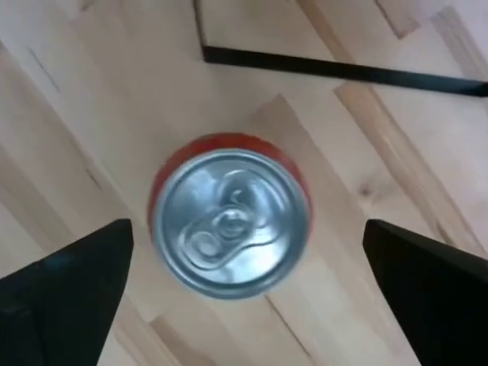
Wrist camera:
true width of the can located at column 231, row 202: 57 mm
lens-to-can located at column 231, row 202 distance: 115 mm
